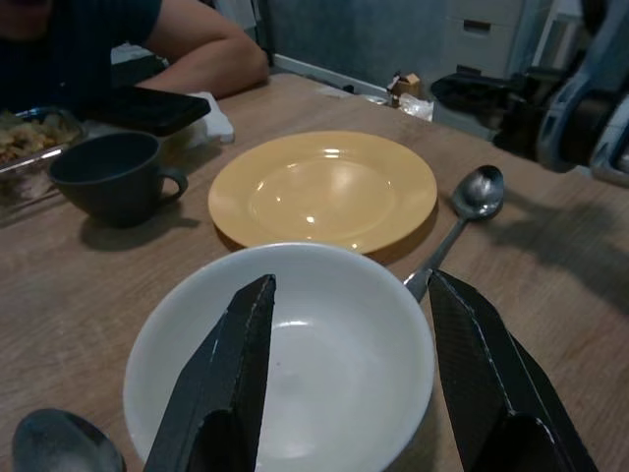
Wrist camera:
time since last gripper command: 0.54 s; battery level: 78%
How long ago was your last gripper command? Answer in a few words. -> 0.54 s
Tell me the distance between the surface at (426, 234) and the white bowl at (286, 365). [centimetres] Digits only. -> 16.5
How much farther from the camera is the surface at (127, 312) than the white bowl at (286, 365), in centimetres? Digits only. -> 6.7
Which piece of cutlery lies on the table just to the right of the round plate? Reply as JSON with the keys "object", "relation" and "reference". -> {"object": "spoon", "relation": "right of", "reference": "plate"}
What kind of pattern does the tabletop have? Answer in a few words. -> wood grain
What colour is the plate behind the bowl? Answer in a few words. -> yellow
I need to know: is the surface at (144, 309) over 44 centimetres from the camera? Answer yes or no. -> no
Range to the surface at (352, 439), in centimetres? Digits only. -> 19.5
